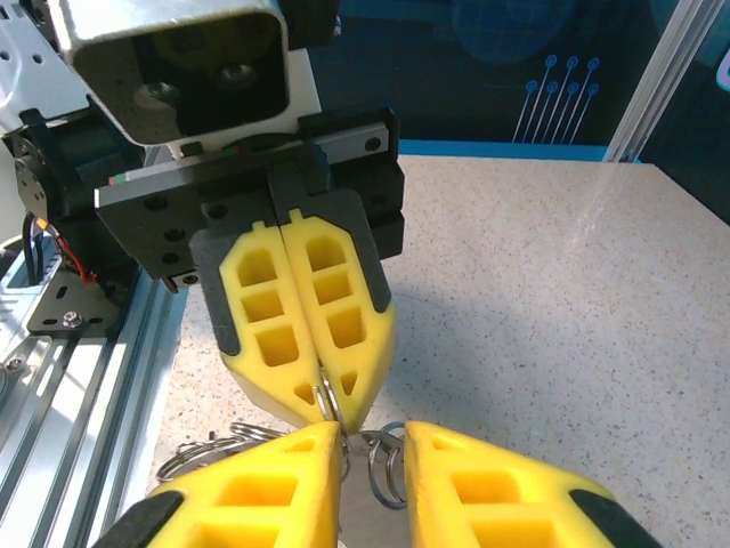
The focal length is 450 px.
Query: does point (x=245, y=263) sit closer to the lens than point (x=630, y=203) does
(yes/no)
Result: Yes.
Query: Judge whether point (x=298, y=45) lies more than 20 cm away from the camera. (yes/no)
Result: No.
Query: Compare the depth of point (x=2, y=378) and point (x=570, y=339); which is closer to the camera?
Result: point (x=2, y=378)
